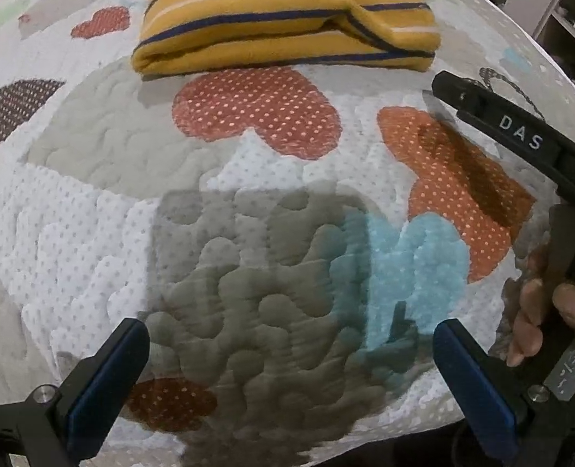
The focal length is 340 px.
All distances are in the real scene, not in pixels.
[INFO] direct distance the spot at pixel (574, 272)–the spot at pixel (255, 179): 163 mm
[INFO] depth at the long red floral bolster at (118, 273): no long red floral bolster in view
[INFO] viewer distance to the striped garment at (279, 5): 161 mm
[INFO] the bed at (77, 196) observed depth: 133 mm
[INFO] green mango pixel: can't see any green mango
